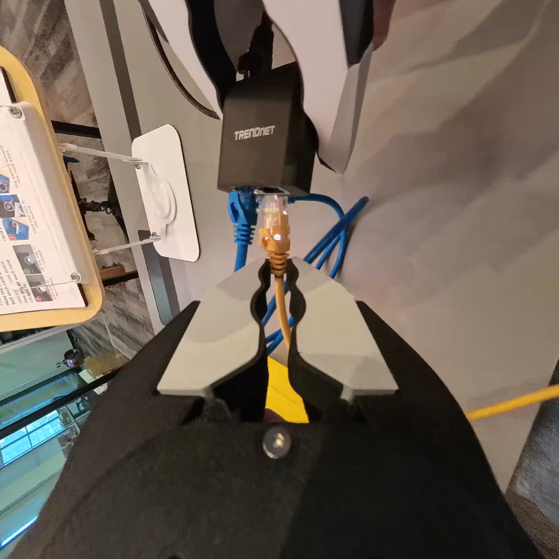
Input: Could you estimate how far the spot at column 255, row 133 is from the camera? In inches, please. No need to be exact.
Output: 4 inches.
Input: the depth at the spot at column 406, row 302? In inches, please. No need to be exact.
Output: 9 inches.
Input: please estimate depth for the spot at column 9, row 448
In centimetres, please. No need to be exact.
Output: 452 centimetres.
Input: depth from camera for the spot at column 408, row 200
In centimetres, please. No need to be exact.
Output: 21 centimetres.
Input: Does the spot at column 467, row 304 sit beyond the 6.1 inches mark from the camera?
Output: Yes.
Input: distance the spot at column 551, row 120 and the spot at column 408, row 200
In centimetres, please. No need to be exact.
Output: 9 centimetres.
